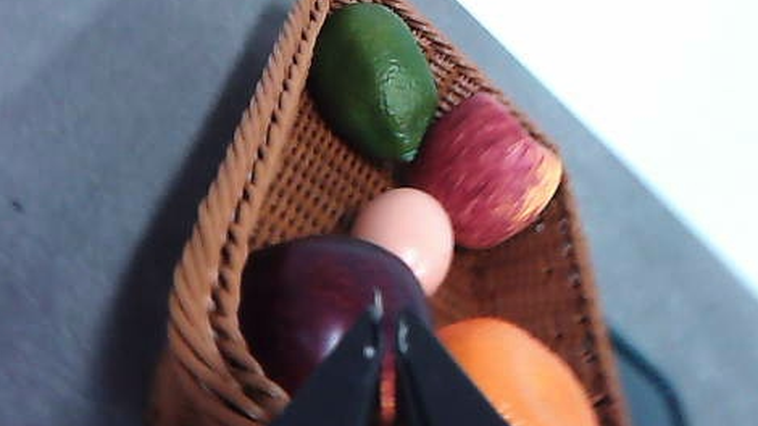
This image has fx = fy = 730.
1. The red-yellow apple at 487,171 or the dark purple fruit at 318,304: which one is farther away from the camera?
The red-yellow apple.
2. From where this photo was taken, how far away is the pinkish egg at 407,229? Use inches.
About 11.7 inches.
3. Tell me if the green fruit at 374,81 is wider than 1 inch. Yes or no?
Yes.
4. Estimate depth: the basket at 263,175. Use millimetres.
About 217 millimetres.
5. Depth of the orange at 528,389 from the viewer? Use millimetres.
About 242 millimetres.
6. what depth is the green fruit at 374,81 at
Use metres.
About 0.351 metres.
